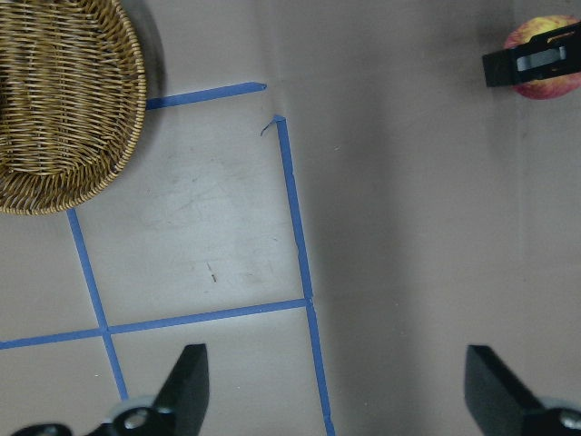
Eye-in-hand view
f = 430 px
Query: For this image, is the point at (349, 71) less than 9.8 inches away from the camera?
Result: No
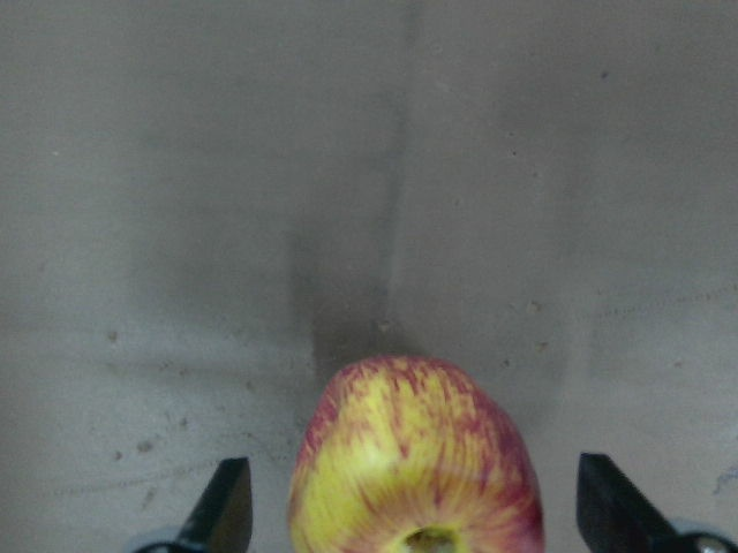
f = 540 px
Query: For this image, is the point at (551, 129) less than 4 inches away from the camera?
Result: No
